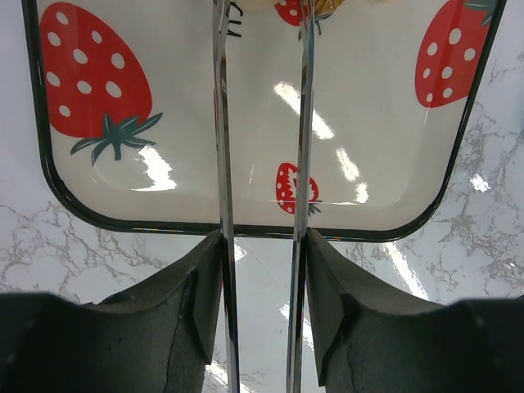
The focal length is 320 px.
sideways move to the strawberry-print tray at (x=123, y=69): Left: 0.082 m.
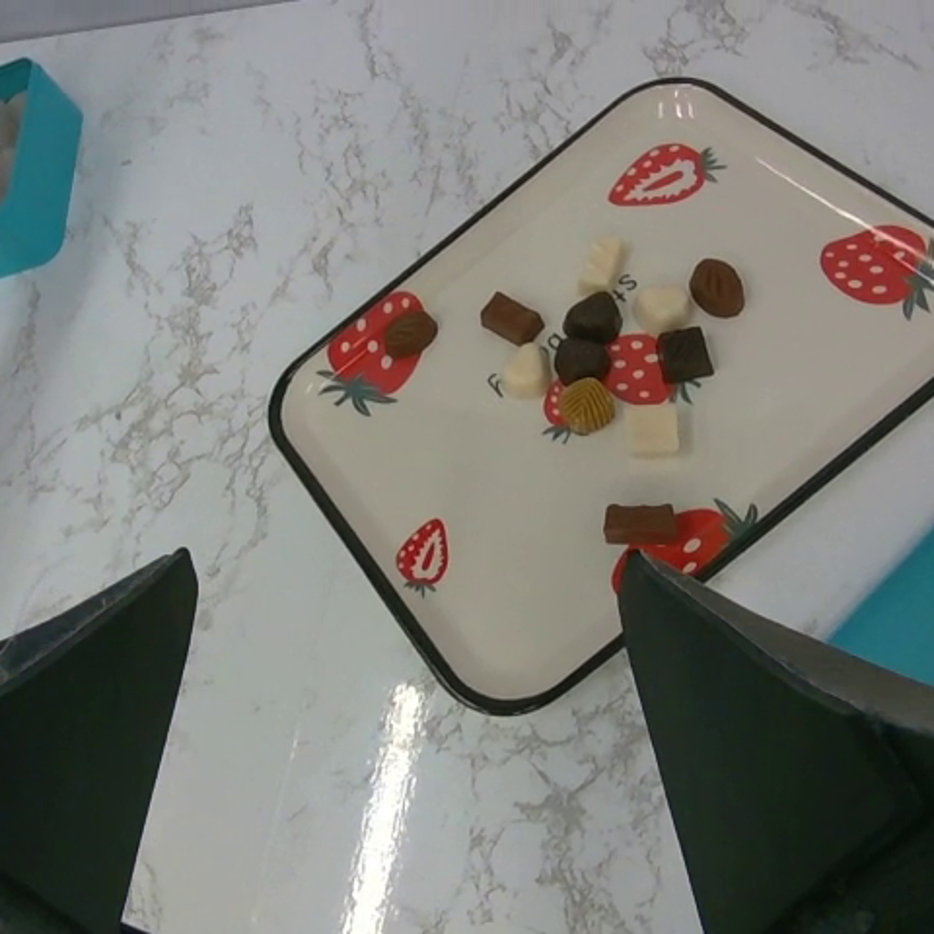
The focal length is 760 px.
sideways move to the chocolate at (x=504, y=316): Right: 0.059 m.
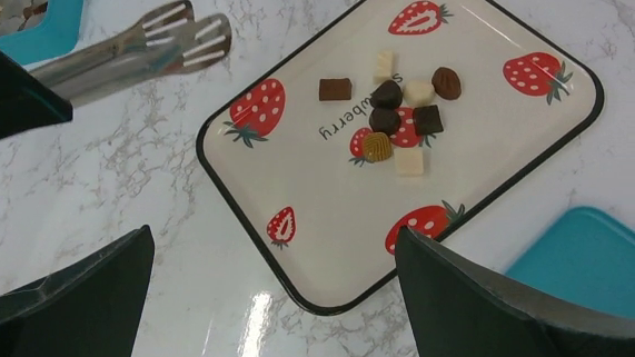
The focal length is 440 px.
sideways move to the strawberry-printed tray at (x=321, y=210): Right: 0.049 m.
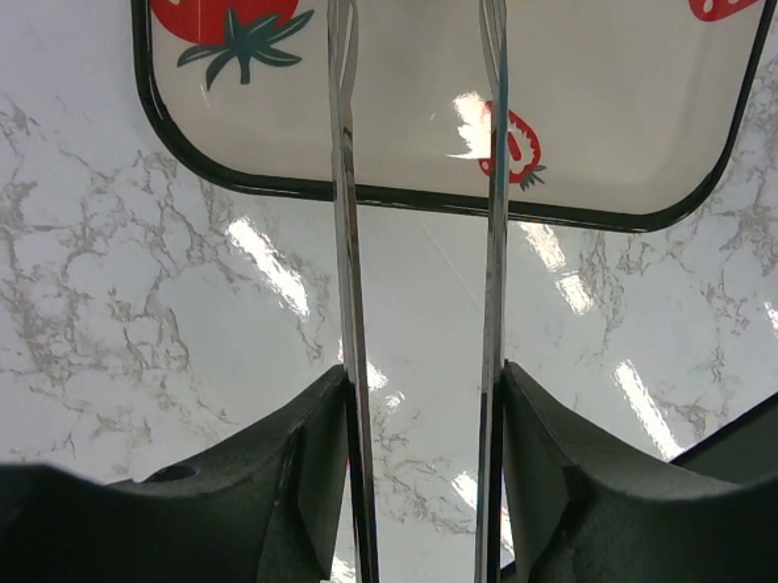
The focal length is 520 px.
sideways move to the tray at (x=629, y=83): Right: 0.097 m.
